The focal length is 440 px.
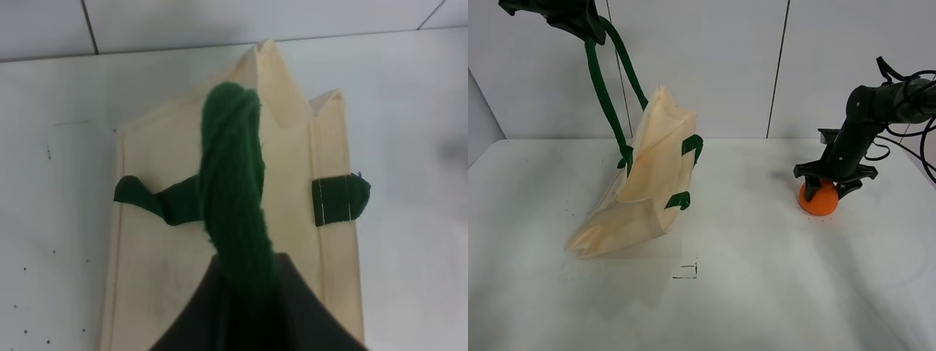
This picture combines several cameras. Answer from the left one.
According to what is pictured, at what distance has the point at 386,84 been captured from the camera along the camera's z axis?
54.6 centimetres

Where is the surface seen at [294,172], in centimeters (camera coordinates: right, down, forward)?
(6.1, -0.7, 48.3)

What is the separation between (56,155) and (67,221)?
7.1 cm

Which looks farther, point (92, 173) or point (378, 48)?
point (378, 48)

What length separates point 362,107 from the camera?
535 millimetres

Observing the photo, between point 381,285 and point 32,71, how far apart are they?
447 millimetres

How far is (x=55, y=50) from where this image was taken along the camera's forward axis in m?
0.483

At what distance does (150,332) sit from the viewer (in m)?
0.434

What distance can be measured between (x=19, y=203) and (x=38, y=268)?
7.0 cm

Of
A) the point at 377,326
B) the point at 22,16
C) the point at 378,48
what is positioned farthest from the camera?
the point at 378,48

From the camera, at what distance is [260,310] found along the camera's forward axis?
9.7 centimetres

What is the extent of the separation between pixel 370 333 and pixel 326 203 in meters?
0.146

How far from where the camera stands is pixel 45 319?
0.436 meters

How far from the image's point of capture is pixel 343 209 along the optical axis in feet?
1.609

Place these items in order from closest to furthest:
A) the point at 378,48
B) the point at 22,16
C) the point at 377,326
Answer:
the point at 22,16
the point at 377,326
the point at 378,48

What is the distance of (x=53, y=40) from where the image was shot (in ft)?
1.530

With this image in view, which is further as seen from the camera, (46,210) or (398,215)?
(398,215)

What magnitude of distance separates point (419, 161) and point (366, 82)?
11.4cm

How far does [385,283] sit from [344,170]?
0.133 meters

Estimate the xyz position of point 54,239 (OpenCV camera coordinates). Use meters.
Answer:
(-0.186, 0.061, 0.452)

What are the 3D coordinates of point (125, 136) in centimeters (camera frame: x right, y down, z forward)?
(-12.1, -4.5, 48.1)

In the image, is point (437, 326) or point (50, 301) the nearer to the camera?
point (50, 301)

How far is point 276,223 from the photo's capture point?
46.6 centimetres
